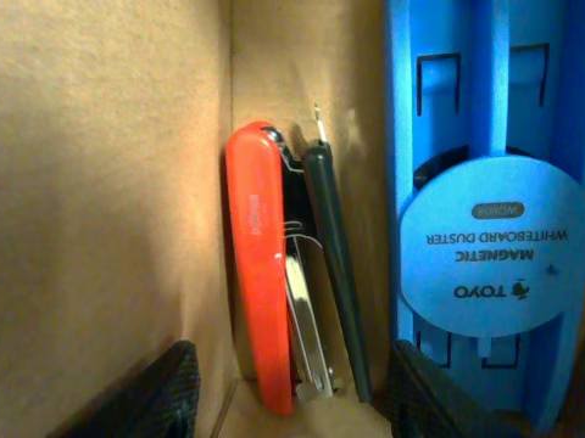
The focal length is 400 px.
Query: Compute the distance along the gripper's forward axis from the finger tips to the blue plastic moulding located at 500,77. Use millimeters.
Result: 30 mm forward.
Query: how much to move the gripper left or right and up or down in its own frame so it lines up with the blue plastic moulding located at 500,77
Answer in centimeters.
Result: The gripper should go 5.0 cm to the right and 6.1 cm up.
